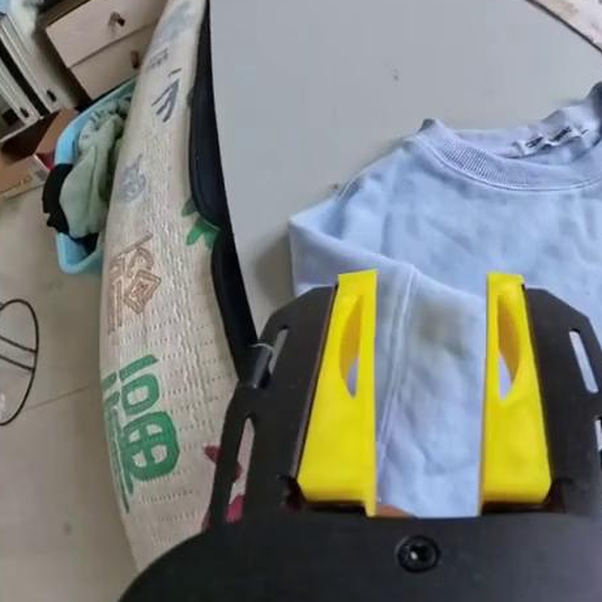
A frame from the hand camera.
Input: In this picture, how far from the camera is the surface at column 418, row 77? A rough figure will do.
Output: 322mm
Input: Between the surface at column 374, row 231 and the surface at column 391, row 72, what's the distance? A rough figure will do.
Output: 215mm
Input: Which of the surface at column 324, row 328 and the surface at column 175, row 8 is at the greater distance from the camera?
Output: the surface at column 175, row 8
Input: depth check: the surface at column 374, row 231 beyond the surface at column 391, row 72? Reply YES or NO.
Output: NO
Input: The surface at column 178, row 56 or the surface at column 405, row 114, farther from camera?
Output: the surface at column 178, row 56
